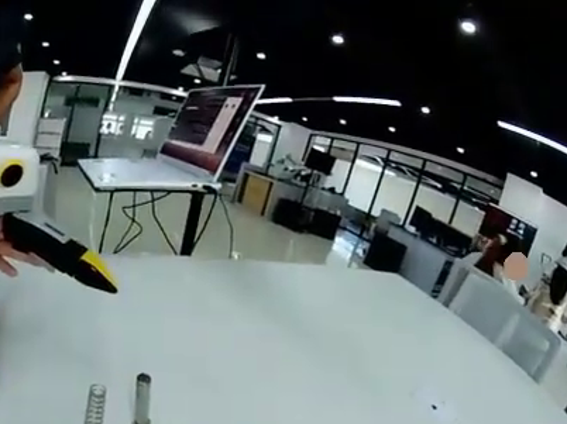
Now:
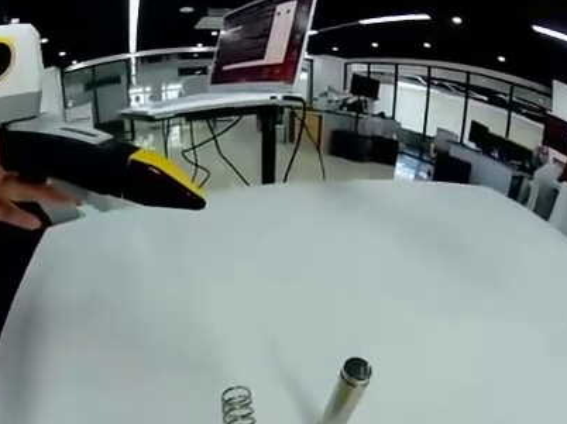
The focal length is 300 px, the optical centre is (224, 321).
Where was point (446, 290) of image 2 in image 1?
[277, 359]
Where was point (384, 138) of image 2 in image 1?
[327, 213]
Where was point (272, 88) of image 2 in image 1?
[200, 174]
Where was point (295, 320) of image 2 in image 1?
[147, 363]
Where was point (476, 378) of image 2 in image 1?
[266, 418]
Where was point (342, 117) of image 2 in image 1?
[291, 187]
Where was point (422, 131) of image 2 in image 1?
[367, 210]
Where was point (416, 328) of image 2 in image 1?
[232, 381]
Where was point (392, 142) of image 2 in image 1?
[335, 218]
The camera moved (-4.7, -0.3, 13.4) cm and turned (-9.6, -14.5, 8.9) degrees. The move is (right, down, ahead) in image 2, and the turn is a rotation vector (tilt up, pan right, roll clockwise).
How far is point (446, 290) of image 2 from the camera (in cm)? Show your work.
Same point in image 1: (277, 359)
Lens distortion: too large to triangulate
Depth by eye ≈ 23.4 cm
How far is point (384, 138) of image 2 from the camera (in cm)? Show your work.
Same point in image 1: (327, 213)
Lens distortion: too large to triangulate
Depth by eye ≈ 343.3 cm
